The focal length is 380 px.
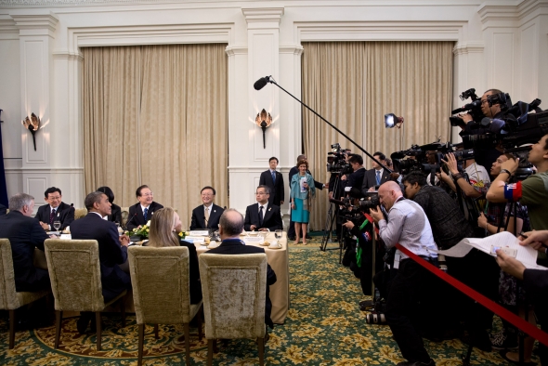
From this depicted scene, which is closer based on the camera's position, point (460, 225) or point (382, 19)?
point (460, 225)

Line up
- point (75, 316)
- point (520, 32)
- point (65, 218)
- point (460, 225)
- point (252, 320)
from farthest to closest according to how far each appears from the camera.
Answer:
point (520, 32) → point (65, 218) → point (75, 316) → point (460, 225) → point (252, 320)

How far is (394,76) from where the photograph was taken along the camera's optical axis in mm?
7692

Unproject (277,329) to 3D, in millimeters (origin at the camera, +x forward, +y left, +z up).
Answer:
(3241, -28, -1235)

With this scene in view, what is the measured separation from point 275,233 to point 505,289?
2002mm

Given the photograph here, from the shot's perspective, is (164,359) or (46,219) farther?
(46,219)

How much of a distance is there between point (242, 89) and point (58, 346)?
561 centimetres

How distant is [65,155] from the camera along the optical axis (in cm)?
776

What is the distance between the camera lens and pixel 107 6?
24.8 ft

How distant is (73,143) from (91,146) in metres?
0.33

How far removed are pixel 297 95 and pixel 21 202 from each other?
5347mm

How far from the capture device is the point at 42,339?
10.2ft

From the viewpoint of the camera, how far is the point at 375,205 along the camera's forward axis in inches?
118

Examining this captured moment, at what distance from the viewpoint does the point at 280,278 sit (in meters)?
3.26

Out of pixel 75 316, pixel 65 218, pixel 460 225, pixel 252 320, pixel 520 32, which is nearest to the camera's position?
pixel 252 320

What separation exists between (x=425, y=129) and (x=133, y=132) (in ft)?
19.6

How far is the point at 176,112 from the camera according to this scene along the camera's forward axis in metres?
7.88

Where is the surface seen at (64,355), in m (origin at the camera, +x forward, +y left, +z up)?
(2.83, 1.54, -1.27)

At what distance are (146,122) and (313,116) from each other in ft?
11.3

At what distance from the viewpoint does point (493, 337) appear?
2.98m

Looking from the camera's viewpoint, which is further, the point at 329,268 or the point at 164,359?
the point at 329,268

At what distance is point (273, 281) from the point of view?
271 cm

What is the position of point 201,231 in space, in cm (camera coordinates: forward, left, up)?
(417, 79, -53)
